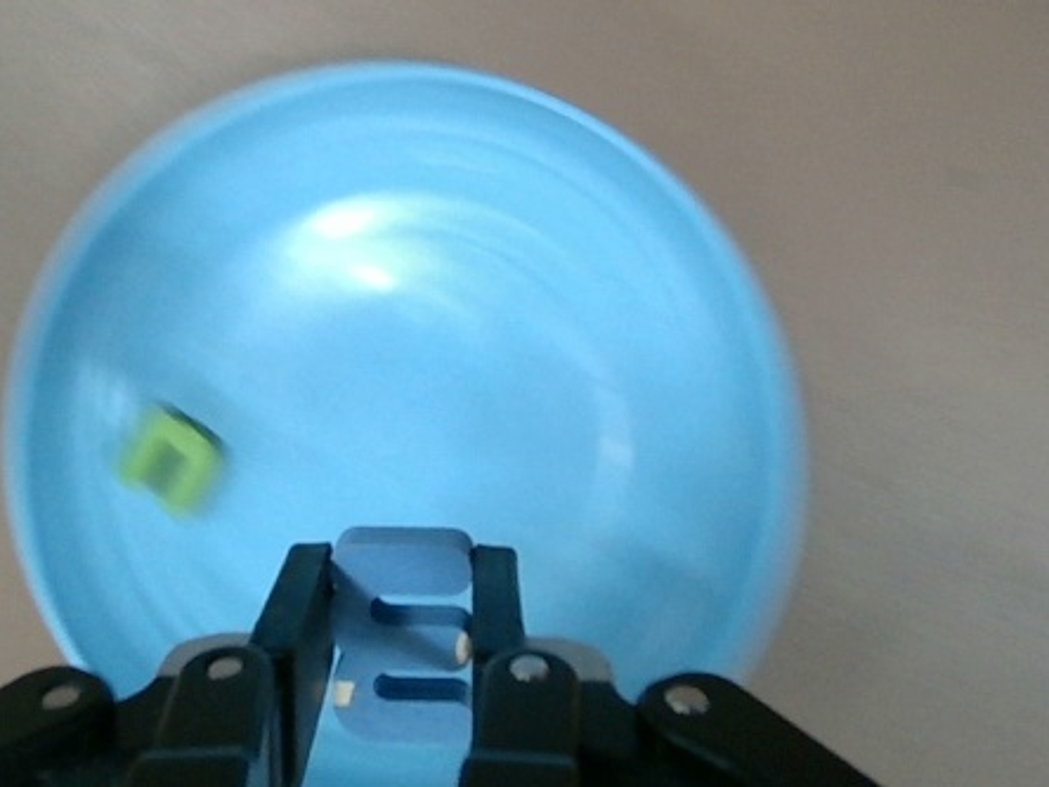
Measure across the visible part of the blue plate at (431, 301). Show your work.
Physical size: about 19.7 cm
Edges: (10, 379), (792, 379)
Size in pixels = 792 - 10 = 782 px
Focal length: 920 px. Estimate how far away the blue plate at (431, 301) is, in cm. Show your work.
Distance from the camera = focal length * physical size / size in pixels = 920 * 19.7 / 782 = 23.2 cm
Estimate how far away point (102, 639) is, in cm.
24.1
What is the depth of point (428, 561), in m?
0.147
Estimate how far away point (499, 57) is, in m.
0.251
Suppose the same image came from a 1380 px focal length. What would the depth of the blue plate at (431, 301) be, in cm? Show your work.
Distance from the camera = focal length * physical size / size in pixels = 1380 * 19.7 / 782 = 34.8 cm
